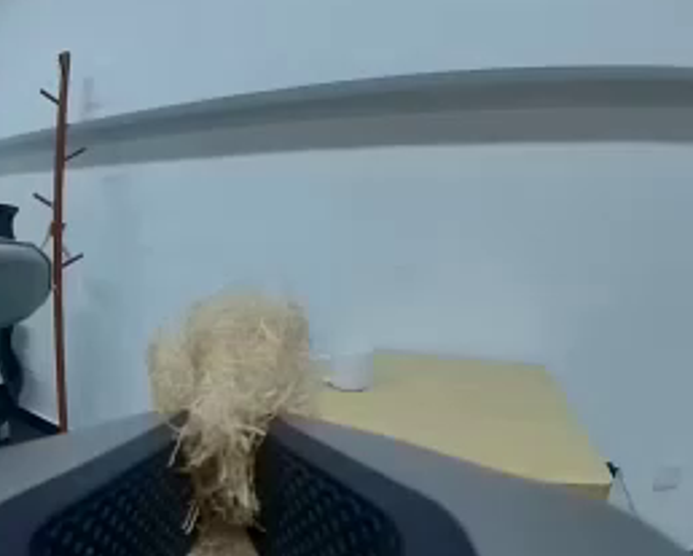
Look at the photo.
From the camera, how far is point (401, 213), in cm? ~117 cm
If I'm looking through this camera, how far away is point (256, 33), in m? ~1.03 m
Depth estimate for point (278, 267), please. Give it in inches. ~50 in
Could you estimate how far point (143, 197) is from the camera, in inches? ~53 in
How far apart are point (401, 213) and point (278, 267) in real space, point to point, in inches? ~16 in
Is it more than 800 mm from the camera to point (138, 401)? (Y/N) Y
